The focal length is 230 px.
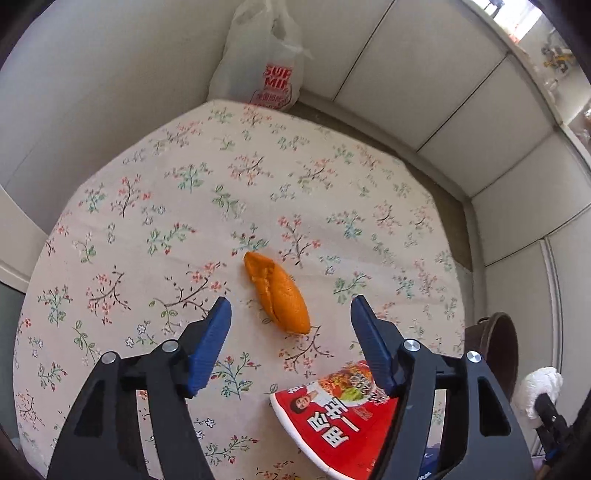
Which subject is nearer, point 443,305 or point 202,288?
point 202,288

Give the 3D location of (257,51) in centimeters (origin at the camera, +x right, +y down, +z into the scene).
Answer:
(-9.3, -52.6, 44.5)

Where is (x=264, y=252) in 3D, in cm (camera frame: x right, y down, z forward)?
(-2.7, 0.8, 23.0)

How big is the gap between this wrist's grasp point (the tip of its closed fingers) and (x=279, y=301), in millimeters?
62

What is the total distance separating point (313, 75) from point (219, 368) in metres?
0.877

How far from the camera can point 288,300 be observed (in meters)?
0.190

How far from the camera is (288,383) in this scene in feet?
0.604

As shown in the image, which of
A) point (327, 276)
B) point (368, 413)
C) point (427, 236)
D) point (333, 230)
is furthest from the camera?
point (427, 236)

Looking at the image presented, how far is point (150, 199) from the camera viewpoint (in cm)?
21.2

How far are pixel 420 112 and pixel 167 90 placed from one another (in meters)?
0.823

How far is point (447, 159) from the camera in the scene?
75.3 centimetres

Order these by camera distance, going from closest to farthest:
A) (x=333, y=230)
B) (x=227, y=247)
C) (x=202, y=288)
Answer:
1. (x=202, y=288)
2. (x=227, y=247)
3. (x=333, y=230)

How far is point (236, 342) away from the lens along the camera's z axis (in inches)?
7.34

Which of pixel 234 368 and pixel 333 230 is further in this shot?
pixel 333 230

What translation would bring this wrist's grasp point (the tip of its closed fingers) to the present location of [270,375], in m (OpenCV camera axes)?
(-0.019, 0.085, 0.052)

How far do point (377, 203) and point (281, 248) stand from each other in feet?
0.559

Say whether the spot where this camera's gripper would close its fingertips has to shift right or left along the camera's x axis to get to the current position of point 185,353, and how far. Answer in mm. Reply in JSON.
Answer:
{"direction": "left", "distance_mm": 39}

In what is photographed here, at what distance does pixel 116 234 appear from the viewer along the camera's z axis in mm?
184

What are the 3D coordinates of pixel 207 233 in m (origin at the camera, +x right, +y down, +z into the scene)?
(-0.084, -0.011, 0.219)

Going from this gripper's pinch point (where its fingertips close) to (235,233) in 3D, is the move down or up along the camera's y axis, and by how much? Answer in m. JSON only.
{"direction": "up", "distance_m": 0.047}

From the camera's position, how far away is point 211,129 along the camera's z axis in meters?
0.277

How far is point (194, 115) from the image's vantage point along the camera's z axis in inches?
11.09

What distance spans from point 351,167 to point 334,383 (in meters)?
0.294

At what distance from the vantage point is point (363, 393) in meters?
0.133

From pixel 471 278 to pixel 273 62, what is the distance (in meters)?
1.087

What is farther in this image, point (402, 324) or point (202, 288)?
point (402, 324)

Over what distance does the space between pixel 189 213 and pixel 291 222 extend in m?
0.112
